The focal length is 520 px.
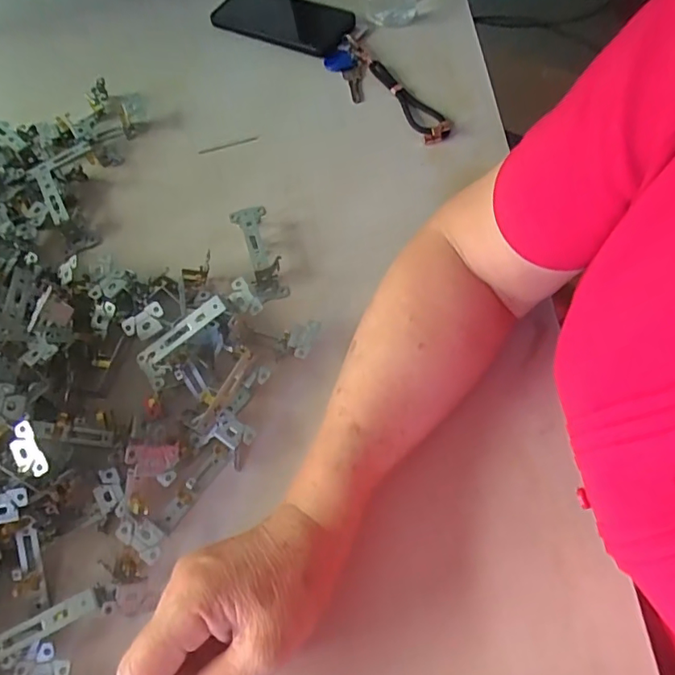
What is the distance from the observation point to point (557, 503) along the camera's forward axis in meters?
0.354

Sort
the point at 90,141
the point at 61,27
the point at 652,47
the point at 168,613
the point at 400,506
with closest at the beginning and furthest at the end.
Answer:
the point at 652,47
the point at 168,613
the point at 400,506
the point at 90,141
the point at 61,27

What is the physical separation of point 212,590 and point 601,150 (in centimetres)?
29.5

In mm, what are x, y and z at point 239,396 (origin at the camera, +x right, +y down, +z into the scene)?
(-75, 45, 402)

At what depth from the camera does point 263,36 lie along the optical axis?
2.006ft

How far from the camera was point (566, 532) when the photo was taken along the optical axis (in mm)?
345

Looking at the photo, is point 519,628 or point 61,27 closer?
point 519,628

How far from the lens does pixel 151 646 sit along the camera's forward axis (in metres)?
0.255

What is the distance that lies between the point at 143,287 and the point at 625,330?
0.351m

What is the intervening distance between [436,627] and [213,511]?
0.535 feet

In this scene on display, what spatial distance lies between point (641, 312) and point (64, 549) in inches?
14.97

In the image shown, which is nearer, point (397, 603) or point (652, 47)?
point (652, 47)

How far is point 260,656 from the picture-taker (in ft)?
0.850

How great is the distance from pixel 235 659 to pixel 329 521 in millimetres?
83

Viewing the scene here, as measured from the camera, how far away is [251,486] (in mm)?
366

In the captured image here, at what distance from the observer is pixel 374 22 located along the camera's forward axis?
2.060 feet

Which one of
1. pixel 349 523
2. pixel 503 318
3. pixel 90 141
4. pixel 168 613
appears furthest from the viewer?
pixel 90 141

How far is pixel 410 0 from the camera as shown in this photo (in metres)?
0.611

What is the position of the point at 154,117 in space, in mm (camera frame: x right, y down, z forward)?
(-192, -231, 549)

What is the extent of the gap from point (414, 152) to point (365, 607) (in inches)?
15.80

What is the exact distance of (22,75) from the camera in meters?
0.874

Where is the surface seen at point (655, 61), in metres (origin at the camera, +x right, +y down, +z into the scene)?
(0.137, -0.119, 0.226)

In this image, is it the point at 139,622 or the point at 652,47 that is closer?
the point at 652,47
